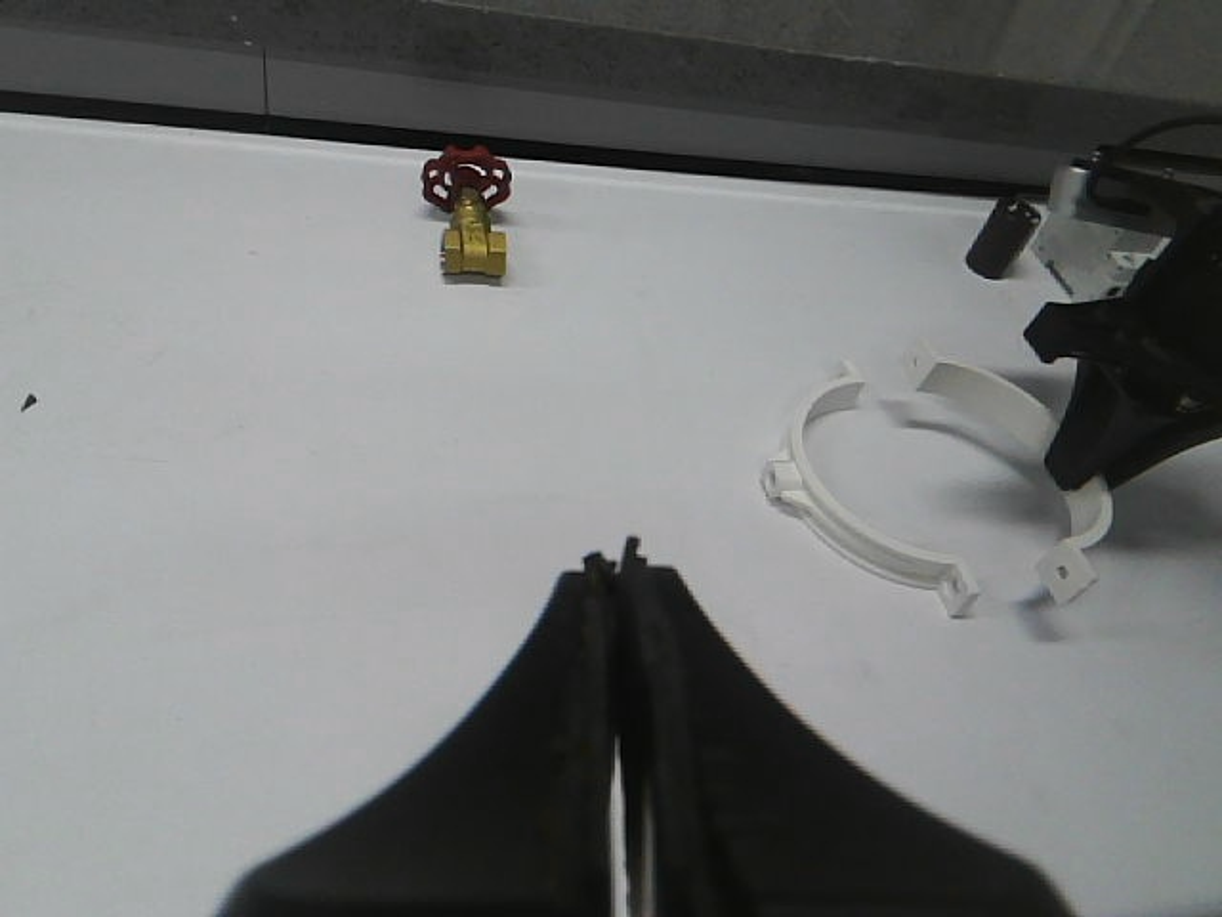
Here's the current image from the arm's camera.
Question: how wide the small dark cylinder is? [centimeters]
Answer: I'd put it at 3.0 cm.

